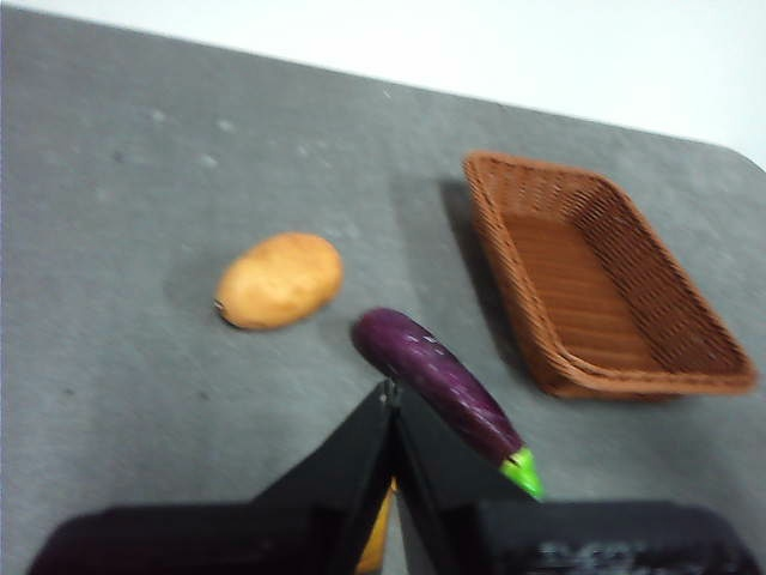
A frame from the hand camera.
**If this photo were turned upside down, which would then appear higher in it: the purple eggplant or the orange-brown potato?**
the purple eggplant

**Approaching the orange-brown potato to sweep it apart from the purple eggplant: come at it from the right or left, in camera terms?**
right

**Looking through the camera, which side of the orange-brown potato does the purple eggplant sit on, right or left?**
right

